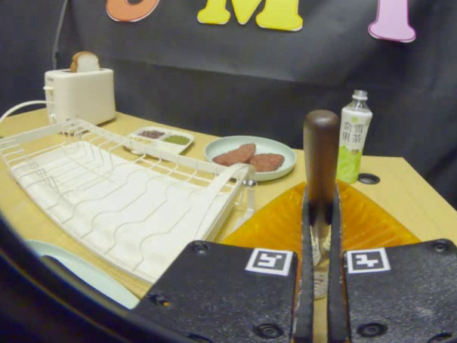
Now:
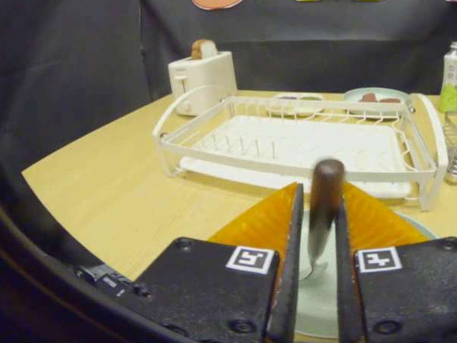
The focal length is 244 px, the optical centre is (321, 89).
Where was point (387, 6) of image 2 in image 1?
[300, 39]
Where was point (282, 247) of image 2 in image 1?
on the gripper
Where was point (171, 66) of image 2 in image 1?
[47, 74]
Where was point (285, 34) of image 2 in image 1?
[178, 59]
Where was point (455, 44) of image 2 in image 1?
[360, 95]
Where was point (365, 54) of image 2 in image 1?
[259, 93]
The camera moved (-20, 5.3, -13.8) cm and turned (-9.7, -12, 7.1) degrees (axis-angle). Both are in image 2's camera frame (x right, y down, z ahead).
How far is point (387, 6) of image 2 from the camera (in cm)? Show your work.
Same point in image 1: (300, 39)
Lens distortion: too large to triangulate
Depth ≈ 83.1 cm
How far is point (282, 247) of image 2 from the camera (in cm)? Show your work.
Same point in image 1: it moves with the camera, so can't triangulate
Depth ≈ 7.6 cm
